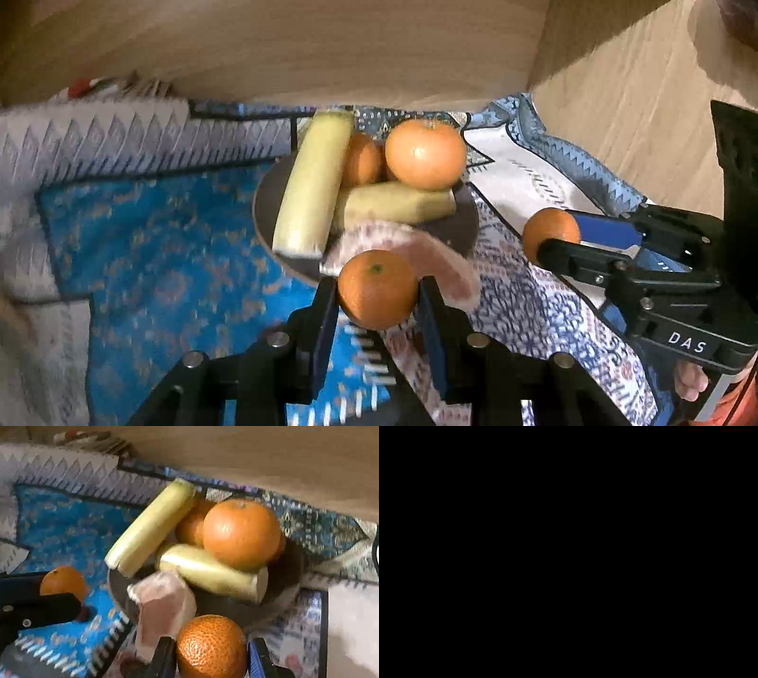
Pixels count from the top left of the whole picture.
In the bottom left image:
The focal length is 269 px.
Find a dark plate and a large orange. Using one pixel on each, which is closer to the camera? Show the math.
Dark plate: pixel (283, 588), depth ≈ 23.9 cm
Large orange: pixel (241, 534), depth ≈ 19.3 cm
Compare the depths: 19.3 < 23.9
Closer to the camera: large orange
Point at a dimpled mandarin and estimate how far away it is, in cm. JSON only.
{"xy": [211, 654], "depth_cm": 10.8}
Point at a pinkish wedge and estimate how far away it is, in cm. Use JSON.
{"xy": [165, 606], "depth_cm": 19.9}
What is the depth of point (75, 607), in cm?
15.0
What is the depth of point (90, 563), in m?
0.30
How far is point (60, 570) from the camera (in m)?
0.16
